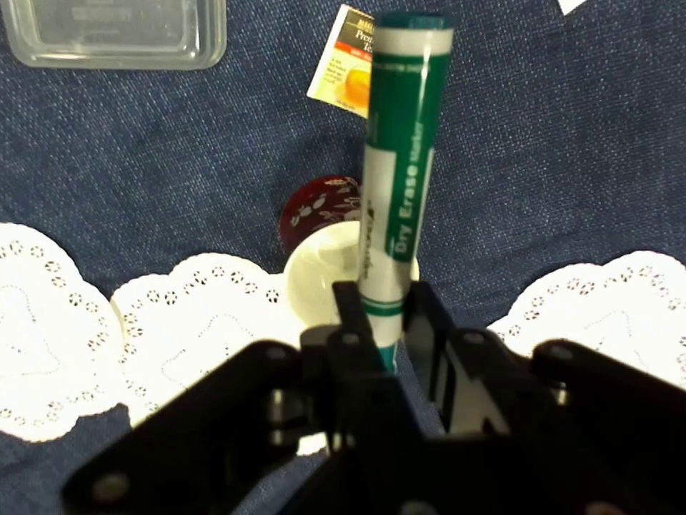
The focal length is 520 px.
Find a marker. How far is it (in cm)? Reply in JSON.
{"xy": [411, 52], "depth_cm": 11.6}
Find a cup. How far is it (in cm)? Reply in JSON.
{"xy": [319, 217], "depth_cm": 35.7}
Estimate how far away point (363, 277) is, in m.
0.159
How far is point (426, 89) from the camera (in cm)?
12.0
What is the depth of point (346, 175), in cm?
41.1
